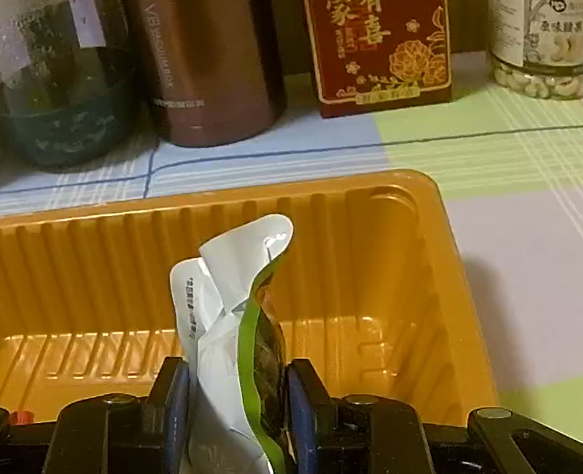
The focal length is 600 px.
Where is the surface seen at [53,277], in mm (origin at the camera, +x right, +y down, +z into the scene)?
(-123, 22, 297)

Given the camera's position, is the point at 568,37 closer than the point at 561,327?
No

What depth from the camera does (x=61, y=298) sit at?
0.989ft

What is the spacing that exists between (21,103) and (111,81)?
0.071m

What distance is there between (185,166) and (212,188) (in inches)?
1.53

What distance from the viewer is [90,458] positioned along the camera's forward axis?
0.238 ft

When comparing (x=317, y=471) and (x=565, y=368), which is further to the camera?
(x=565, y=368)

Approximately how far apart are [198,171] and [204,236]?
156mm

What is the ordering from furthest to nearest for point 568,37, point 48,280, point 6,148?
point 6,148 → point 568,37 → point 48,280

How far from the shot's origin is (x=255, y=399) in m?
0.115

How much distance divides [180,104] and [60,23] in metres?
0.109

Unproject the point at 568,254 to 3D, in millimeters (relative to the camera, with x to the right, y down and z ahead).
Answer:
(154, 10, 313)

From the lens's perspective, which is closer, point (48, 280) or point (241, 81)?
point (48, 280)

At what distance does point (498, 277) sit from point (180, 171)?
0.775ft

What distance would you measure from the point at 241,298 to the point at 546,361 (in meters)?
0.186

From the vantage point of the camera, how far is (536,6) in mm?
407

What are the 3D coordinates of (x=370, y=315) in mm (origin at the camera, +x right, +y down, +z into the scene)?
(39, 38, 291)

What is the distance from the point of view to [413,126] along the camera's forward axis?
0.437 meters

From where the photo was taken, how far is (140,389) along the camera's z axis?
27.7 cm

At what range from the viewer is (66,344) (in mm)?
304

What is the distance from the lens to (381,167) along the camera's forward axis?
1.317 ft

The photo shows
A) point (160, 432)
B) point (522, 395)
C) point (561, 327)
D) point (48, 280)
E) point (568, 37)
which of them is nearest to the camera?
point (160, 432)

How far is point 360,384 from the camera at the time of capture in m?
0.265
